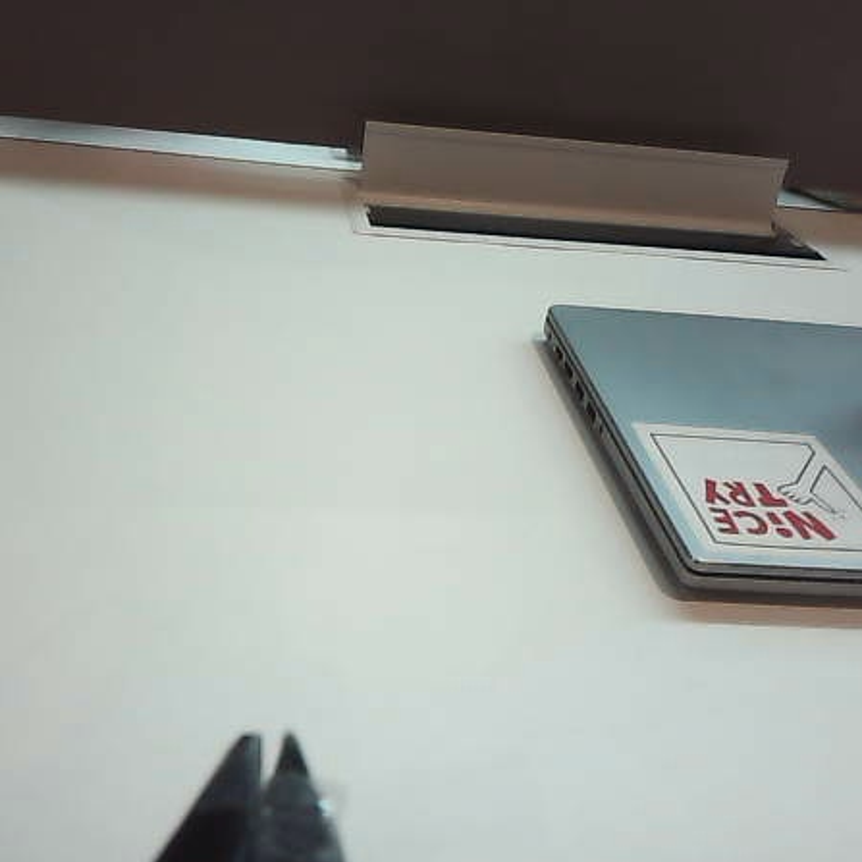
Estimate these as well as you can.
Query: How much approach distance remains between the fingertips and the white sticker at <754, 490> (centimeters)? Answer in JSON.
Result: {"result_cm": 25.0}
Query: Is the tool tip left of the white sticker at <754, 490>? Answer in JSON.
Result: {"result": true}
